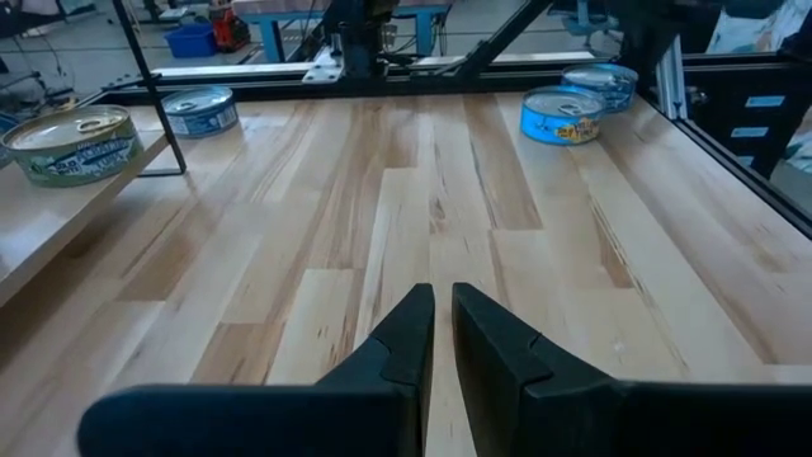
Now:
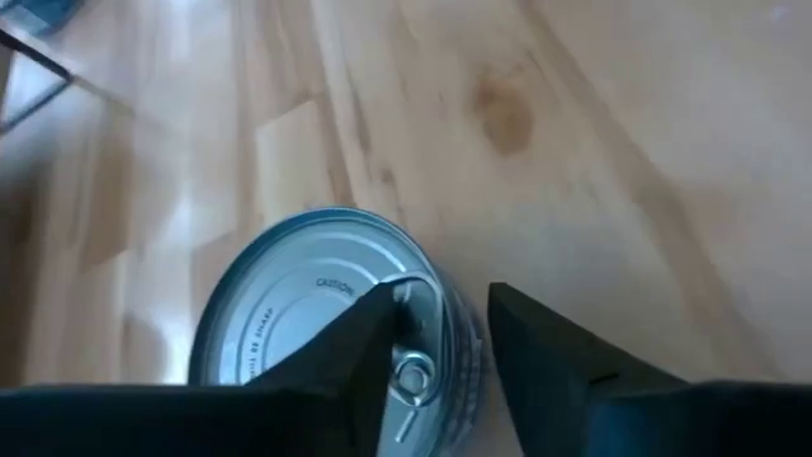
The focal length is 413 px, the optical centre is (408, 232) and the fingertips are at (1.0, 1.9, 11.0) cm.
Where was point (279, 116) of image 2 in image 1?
[326, 268]
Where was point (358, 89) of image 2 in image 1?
[383, 279]
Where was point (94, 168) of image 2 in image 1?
[171, 234]
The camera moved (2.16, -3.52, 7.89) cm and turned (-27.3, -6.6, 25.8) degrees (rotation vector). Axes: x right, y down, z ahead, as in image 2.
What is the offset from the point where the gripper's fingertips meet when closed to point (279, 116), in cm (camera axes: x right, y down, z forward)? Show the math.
Same point in image 1: (326, 268)
Lens distortion: small
Without the rotation = (326, 268) rotated by (27.3, 6.6, -25.8) degrees = (350, 95)
Shift in x = 350 - 279 = 71 px
Pixels from centre = 350 - 408 = -58 px
Depth = (focal length * move right - pixels from centre * move ahead) / shift = (413 * 2.16 - (-58) * 7.89) / 71 = (892.08 - (-457.62)) / 71 = 1349.7 / 71 = 19.0 cm
Right of the camera = (x - centre x) * depth / focal length = (279 - 408) * 19.0 / 413 = -5.9 cm
Down from the camera = (y - centre y) * depth / focal length = (116 - 232) * 19.0 / 413 = -5.3 cm
From the fingertips = (right, down, depth) - fingertips = (-5.9, -5.3, 19.0) - (1.0, 1.9, 11.0) = (-6.9, -7.2, 8.0) cm
Would closing now pinch that exact spot? no
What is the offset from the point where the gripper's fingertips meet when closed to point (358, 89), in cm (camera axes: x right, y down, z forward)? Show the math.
Same point in image 1: (383, 279)
Lens distortion: small
Without the rotation = (383, 279) rotated by (27.3, 6.6, -25.8) degrees = (408, 78)
Shift in x = 408 - 358 = 50 px
Pixels from centre = 408 - 408 = 0 px
Depth = (focal length * move right - pixels from centre * move ahead) / shift = (413 * 2.16 - 0 * 7.89) / 50 = (892.08 - 0) / 50 = 892.08 / 50 = 17.8 cm
Right of the camera = (x - centre x) * depth / focal length = (358 - 408) * 17.8 / 413 = -2.2 cm
Down from the camera = (y - centre y) * depth / focal length = (89 - 232) * 17.8 / 413 = -6.2 cm
From the fingertips = (right, down, depth) - fingertips = (-2.2, -6.2, 17.8) - (1.0, 1.9, 11.0) = (-3.2, -8.1, 6.8) cm
Would closing now pinch that exact spot? no
